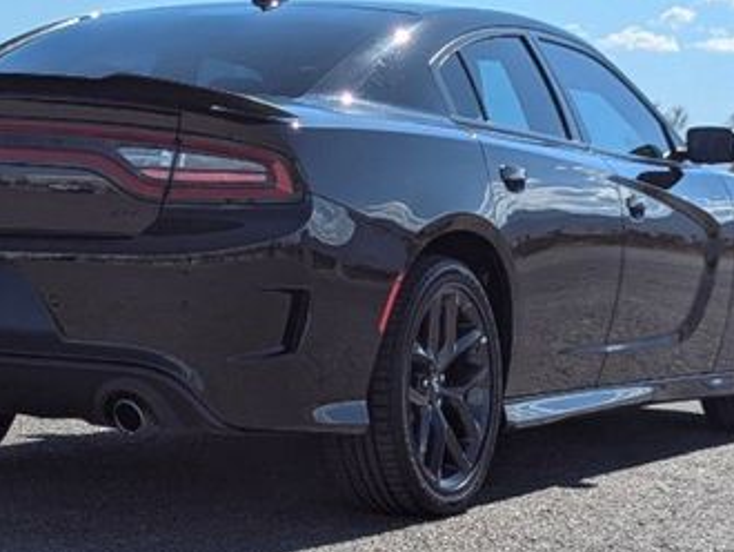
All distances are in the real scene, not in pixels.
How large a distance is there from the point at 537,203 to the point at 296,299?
4.42 feet

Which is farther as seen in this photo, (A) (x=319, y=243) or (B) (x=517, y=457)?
(B) (x=517, y=457)

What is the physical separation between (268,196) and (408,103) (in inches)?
36.0

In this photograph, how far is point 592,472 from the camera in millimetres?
6847

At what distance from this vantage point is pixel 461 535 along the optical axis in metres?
5.48

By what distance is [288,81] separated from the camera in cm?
565

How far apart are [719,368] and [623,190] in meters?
1.18

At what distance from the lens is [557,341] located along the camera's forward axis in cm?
639

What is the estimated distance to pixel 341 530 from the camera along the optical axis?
5.48 m

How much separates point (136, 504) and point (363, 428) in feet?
2.85

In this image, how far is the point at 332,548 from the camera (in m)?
5.21

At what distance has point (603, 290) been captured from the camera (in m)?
6.63

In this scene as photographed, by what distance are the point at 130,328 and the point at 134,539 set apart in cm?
61

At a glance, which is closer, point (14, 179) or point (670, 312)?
point (14, 179)

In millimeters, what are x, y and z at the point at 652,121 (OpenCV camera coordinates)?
(1079, -584, 7699)

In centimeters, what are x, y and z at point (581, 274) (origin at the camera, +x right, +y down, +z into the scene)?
(68, 0, 647)

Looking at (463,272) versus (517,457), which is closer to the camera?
(463,272)

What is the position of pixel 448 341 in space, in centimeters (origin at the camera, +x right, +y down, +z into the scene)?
(23, 19, 574)

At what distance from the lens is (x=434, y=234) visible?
5576 mm

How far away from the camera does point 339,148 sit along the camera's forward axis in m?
5.21

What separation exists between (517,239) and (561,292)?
394 mm
